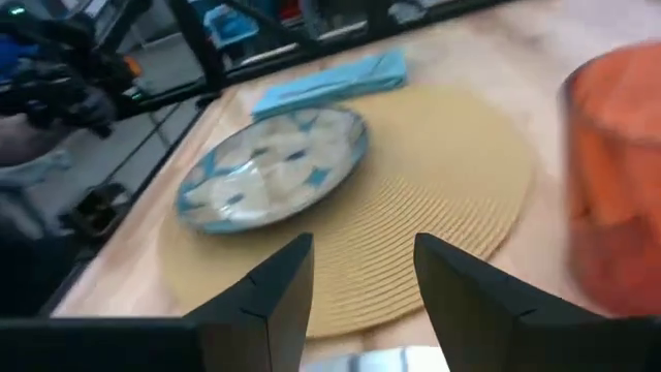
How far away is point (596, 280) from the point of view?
0.16 m

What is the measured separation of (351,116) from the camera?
36.1 centimetres

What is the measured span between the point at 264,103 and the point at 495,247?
0.40 meters

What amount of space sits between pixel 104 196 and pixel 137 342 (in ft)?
1.42

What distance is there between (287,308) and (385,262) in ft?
0.58

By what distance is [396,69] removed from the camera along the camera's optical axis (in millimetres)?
462

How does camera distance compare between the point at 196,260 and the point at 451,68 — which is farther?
the point at 451,68

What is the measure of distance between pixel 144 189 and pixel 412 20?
55.3 centimetres

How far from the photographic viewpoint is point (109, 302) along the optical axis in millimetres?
300

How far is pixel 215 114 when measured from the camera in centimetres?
61.0

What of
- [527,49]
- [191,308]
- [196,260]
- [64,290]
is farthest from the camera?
[527,49]

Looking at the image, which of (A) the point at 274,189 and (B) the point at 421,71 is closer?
(A) the point at 274,189

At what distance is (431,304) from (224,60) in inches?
29.58

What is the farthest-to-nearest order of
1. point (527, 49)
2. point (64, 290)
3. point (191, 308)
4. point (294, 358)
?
point (527, 49) > point (64, 290) > point (191, 308) > point (294, 358)

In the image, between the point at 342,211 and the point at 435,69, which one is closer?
the point at 342,211

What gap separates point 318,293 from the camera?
234mm

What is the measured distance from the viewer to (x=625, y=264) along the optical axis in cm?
14.3

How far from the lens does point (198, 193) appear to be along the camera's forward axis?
0.36 meters

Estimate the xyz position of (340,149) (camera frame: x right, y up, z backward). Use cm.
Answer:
(0.9, 4.0, -34.2)

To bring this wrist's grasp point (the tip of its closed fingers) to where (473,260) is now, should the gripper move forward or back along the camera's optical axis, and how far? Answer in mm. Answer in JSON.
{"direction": "back", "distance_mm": 26}

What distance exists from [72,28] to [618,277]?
0.82m

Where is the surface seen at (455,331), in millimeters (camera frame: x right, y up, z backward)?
(29, -34, -79)

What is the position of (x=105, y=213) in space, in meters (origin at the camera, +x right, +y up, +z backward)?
(-0.261, -0.029, -0.385)

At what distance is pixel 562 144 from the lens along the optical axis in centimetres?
27.7

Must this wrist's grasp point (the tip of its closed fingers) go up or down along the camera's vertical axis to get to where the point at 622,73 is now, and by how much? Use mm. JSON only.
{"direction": "up", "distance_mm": 69}

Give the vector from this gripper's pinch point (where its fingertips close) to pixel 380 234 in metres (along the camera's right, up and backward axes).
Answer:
(0.027, -0.016, -0.150)

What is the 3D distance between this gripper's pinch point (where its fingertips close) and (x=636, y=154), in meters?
0.10
